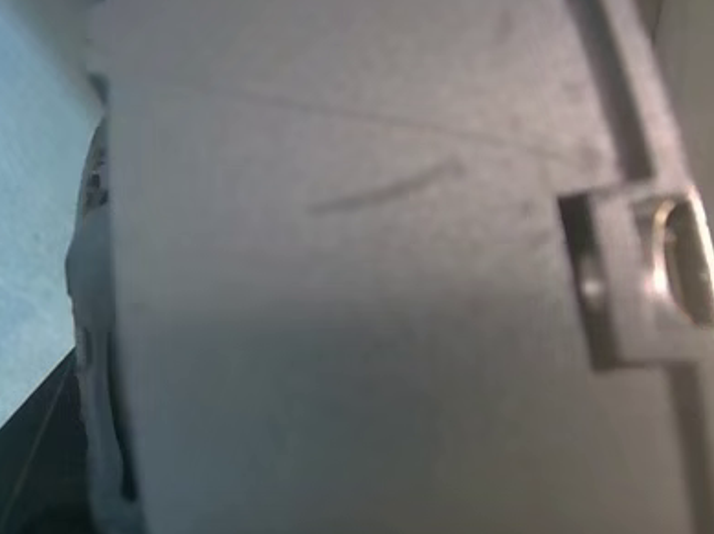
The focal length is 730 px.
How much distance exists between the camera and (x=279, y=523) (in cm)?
5.7

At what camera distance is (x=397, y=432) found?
0.056 metres

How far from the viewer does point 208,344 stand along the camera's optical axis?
57mm

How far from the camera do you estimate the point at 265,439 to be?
5.6cm

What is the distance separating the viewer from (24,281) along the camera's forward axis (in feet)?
0.926

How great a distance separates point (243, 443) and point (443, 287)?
2.0cm

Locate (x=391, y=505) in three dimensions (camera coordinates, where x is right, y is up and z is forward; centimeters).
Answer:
(0.3, -1.8, 5.7)

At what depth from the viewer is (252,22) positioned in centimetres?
5.9

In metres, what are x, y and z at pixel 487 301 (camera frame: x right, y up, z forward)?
(0.010, -0.003, 0.057)

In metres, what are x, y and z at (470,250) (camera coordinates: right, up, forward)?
(0.009, 0.001, 0.057)

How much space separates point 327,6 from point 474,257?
0.024 metres

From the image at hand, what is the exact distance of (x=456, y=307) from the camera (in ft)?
0.187

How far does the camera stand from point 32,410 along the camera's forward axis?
0.074 m

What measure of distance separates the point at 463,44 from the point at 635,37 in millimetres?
14

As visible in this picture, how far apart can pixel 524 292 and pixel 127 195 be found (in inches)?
1.29

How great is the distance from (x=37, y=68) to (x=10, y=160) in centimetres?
10.4

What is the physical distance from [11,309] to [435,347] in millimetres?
249

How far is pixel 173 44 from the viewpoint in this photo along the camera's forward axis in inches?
2.32
